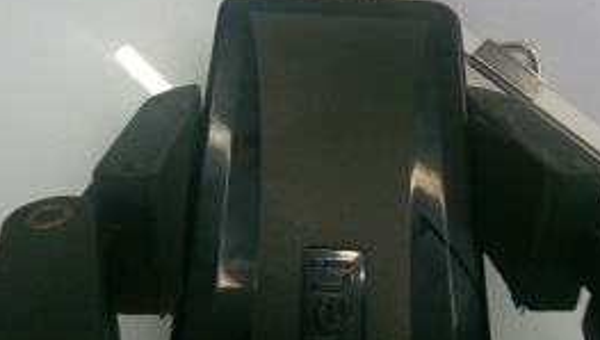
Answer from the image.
(1) From this vantage point, how far off is the spot at (167, 101)?
A: 5.4 centimeters B: 9.2 centimeters
Solution: B
(2) Depth of the spot at (151, 243) from the viewer?
A: 3.6 centimeters B: 7.0 centimeters C: 13.6 centimeters
Solution: B
(3) Please report the distance between the lens and the spot at (560, 284).
A: 73.0 centimeters B: 7.6 centimeters C: 34.4 centimeters D: 16.2 centimeters
Solution: B
(4) what depth is the spot at (117, 256) at
A: 3.7 centimeters B: 7.1 centimeters
Solution: B
(5) Tell me the distance between the camera and the spot at (384, 215).
A: 13.5 centimeters B: 7.8 centimeters
Solution: B
